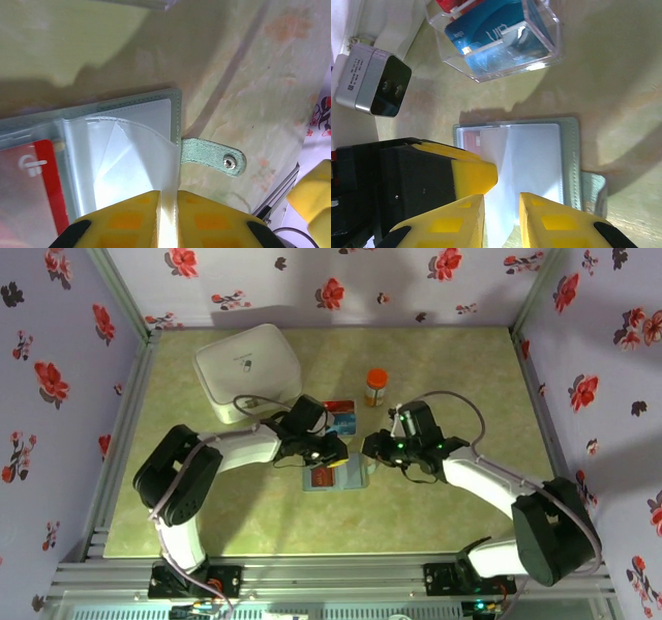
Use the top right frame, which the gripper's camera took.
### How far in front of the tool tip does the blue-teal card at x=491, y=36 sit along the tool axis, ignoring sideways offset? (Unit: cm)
11.3 centimetres

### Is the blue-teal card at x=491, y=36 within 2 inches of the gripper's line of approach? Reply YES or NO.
NO

